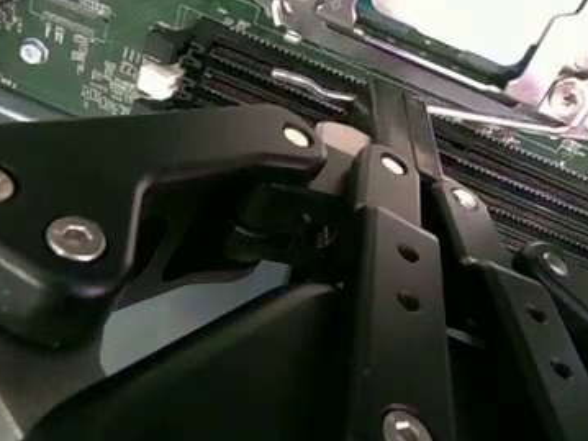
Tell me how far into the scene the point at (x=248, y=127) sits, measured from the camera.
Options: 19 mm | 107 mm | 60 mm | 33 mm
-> 107 mm
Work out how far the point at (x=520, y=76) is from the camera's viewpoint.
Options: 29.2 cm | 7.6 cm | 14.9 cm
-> 14.9 cm
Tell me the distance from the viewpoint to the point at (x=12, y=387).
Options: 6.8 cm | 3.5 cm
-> 6.8 cm
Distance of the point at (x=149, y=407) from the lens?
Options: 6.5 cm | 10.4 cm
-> 6.5 cm
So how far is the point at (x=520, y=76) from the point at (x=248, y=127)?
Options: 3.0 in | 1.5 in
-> 3.0 in
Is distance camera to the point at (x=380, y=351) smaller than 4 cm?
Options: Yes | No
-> No
